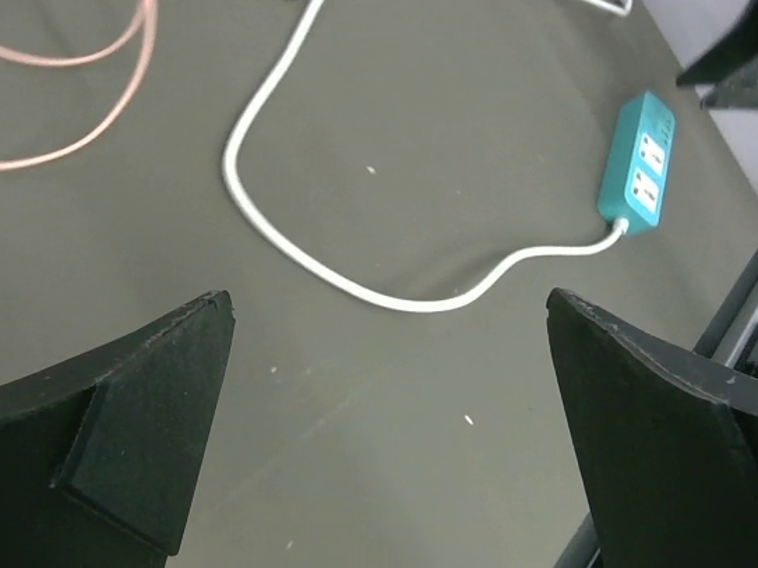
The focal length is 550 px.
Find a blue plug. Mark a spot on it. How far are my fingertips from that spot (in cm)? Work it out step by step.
Where the fingertips would meet: at (387, 304), depth ~ 14.9 cm
Blue plug: at (633, 190), depth ~ 49.9 cm
Forward = object depth - fingertip depth = 49.9 - 14.9 = 35.0 cm
Right of the fingertips ~ 22.8 cm
Down from the fingertips ~ -5.9 cm
Distance = sqrt(forward**2 + right**2 + down**2) = sqrt(35.0**2 + 22.8**2 + (-5.9)**2) = 42.2 cm
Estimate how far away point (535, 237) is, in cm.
45.8
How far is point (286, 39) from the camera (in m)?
0.386
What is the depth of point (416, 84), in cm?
43.8
